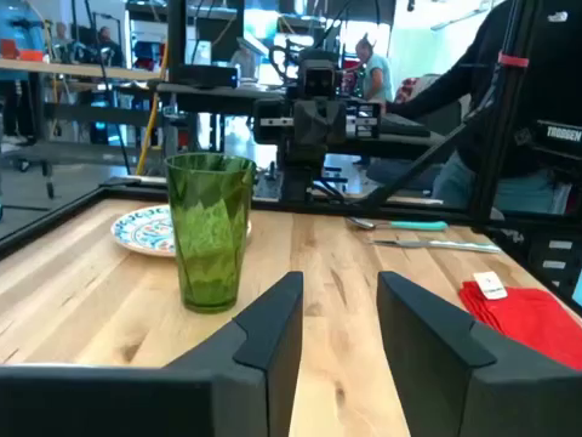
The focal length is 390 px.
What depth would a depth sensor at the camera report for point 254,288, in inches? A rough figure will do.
19
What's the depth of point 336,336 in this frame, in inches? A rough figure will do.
15
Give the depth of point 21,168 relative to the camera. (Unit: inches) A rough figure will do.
130
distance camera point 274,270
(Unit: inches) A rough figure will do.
21
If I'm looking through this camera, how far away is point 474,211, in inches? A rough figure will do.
30
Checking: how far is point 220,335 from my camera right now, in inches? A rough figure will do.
3
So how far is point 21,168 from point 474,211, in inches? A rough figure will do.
143
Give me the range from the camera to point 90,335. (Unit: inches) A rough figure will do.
15
